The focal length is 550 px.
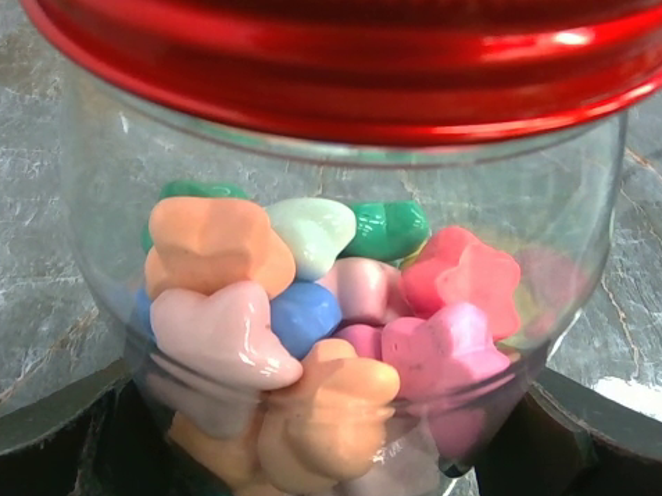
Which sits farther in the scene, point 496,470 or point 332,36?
point 496,470

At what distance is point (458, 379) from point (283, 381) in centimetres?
2.5

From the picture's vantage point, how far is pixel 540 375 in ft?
0.345

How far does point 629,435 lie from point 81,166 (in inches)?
6.95

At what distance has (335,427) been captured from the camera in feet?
0.237

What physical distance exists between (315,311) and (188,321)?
0.019 meters

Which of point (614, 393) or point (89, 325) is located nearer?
point (89, 325)

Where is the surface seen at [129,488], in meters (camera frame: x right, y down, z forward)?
(-0.037, 0.045, 0.099)

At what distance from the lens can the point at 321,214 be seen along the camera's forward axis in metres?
0.091

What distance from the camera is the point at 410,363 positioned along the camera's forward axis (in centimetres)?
7.8

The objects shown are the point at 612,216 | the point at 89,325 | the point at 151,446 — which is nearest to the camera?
the point at 151,446

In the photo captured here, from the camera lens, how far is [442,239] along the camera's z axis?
0.306 ft

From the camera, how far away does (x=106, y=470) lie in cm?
9.0

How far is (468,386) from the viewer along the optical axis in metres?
0.079

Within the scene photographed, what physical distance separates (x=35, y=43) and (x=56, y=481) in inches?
7.94

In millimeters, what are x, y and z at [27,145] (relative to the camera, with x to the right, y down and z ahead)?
(-104, -35, 187)

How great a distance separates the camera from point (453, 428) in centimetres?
8.3

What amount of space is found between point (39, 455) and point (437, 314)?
59 millimetres

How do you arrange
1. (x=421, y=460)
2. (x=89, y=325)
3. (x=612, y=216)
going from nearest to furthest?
(x=421, y=460) < (x=89, y=325) < (x=612, y=216)

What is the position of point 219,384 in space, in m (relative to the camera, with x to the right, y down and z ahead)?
(-0.016, 0.019, 0.076)

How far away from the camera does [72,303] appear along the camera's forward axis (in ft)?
0.508

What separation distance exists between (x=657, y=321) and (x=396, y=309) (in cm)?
16.0

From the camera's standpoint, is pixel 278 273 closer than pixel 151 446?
Yes
